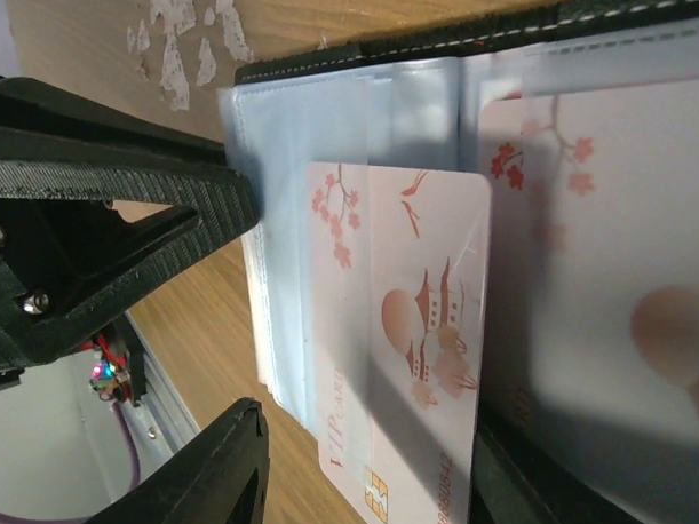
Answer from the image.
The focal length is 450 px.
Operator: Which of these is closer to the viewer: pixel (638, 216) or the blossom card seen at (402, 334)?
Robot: pixel (638, 216)
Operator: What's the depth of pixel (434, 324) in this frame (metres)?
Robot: ~0.078m
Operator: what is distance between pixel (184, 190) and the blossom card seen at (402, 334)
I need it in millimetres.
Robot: ~66mm
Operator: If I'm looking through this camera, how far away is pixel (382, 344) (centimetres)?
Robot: ~9.1cm
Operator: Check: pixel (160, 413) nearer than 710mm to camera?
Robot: yep
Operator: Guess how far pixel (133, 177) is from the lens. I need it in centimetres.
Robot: ~10.7cm
